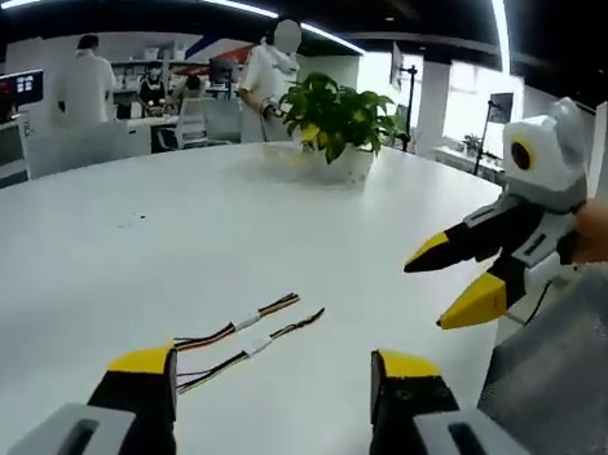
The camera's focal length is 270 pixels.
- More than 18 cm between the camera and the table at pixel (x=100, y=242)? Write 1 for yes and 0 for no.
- 1
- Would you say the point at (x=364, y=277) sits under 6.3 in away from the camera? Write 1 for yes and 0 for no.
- 0
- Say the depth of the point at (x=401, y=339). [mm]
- 281 mm
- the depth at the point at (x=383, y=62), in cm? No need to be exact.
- 481 cm
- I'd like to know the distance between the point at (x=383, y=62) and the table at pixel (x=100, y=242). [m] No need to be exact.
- 6.01 m
